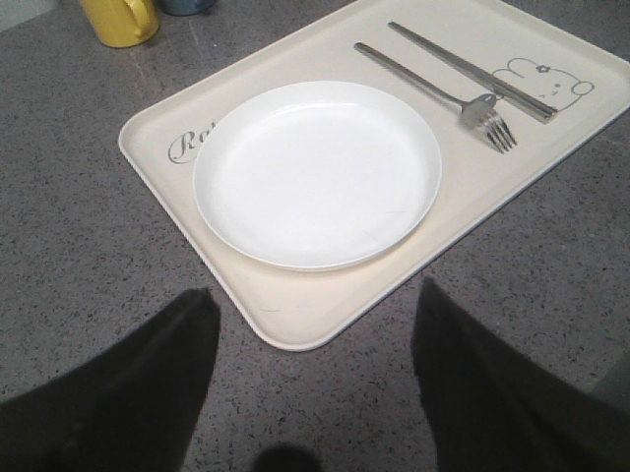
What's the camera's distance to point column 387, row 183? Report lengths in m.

About 0.365 m from the camera.

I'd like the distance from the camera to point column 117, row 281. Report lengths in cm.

33.7 cm.

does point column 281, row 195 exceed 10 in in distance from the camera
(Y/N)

Y

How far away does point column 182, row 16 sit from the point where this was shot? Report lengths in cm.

About 54.1 cm from the camera.

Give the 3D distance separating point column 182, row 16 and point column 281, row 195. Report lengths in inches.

Estimated: 11.6 in.

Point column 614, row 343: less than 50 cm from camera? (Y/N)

Y

